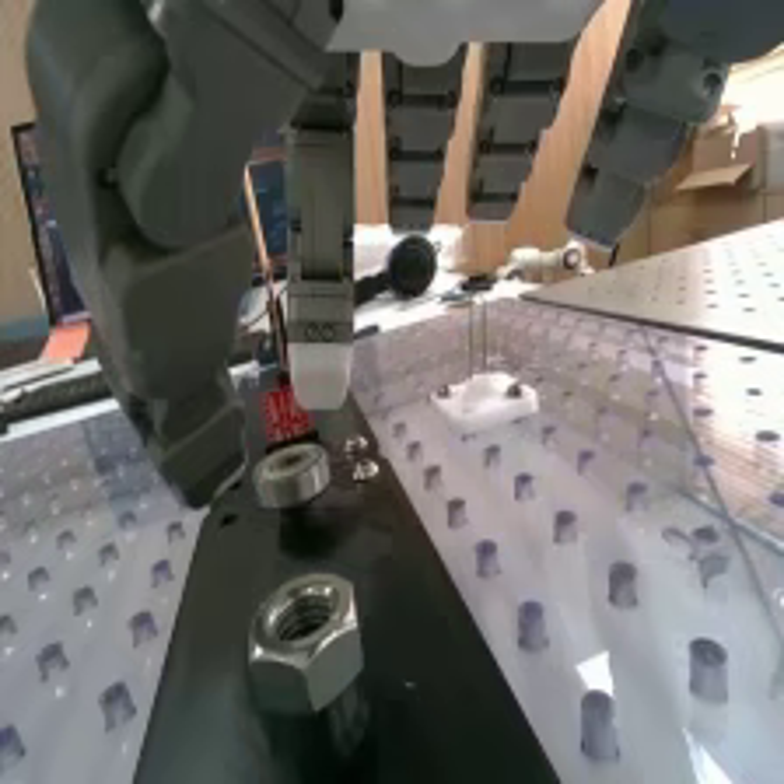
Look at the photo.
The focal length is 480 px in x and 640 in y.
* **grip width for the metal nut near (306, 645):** 1.8 centimetres
